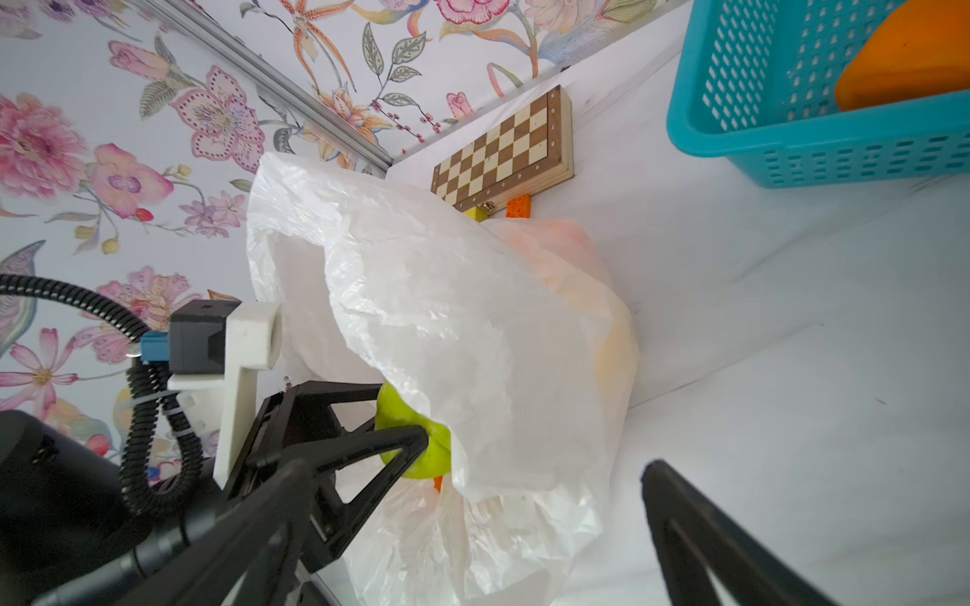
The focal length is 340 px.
[request] What's the fingertip-to-target distance if the target is the yellow-green fruit at [435, 459]?
[A] 13.3 centimeters
[B] 6.6 centimeters
[C] 3.3 centimeters
[reply] A
